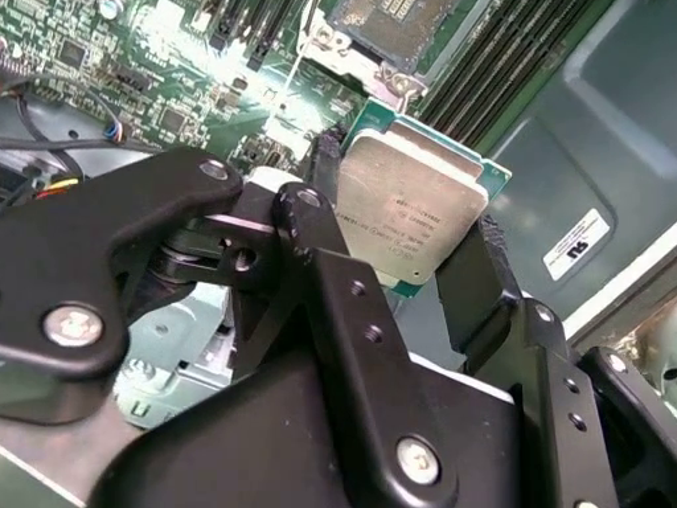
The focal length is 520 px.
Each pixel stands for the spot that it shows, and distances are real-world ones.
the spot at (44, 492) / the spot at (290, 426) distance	0.03 m
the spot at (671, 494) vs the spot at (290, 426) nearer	the spot at (290, 426)
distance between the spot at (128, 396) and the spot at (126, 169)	0.25 m
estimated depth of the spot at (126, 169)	0.09 m
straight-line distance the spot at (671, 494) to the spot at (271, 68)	0.25 m
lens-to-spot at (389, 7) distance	0.25 m
